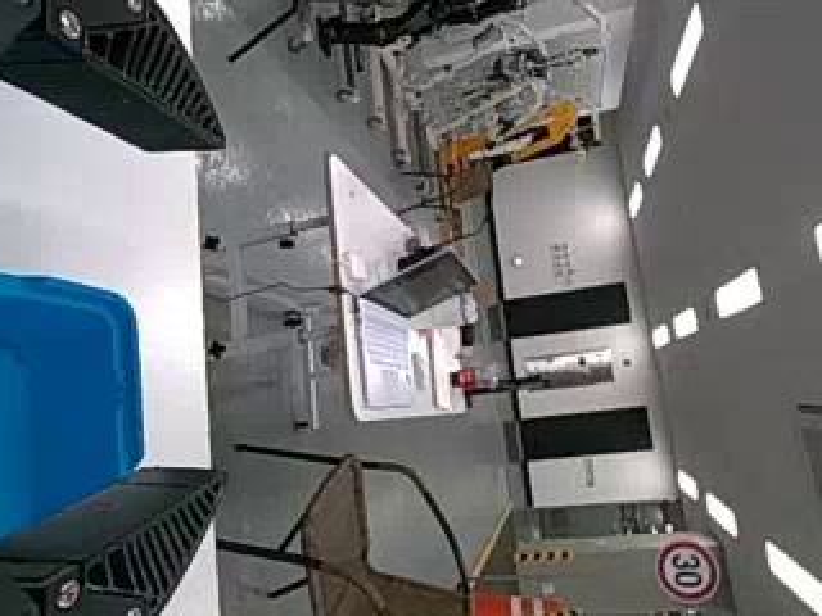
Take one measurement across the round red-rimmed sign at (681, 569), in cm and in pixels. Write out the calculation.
True size ≈ 48.0 cm
Edge pixels: (658, 557), (717, 587)
Size in pixels = sqrt((717 - 658)^2 + (587 - 557)^2) = 66 px
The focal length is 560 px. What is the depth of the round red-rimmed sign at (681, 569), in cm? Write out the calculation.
Depth = focal length * true size / size in pixels = 560 * 48.0 / 66 = 407.3 cm
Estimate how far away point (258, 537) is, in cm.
195.0
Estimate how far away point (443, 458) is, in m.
4.840
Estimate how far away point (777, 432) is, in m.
4.512
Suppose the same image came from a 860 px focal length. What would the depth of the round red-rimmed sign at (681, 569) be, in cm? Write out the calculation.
Depth = focal length * true size / size in pixels = 860 * 48.0 / 66 = 625.5 cm
